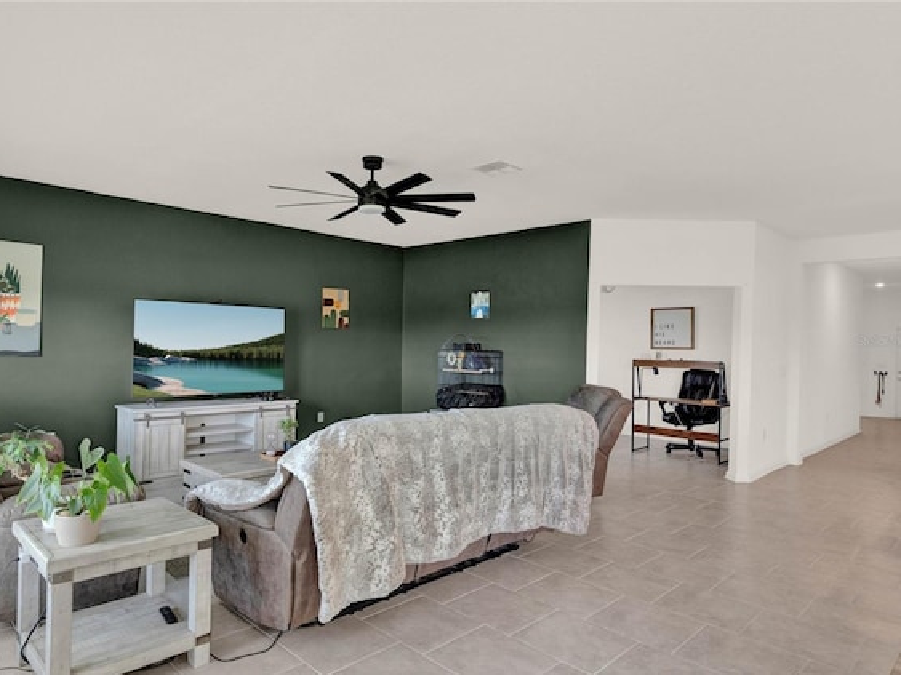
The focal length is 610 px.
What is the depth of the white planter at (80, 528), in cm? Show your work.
Opposite edges: (53, 530), (99, 530)
True size ≈ 16.4 cm
Size in the image = 99 − 53 = 46 px
Distance from the camera = focal length × true size / size in the image = 610 × 16.4 / 46 = 217.5 cm
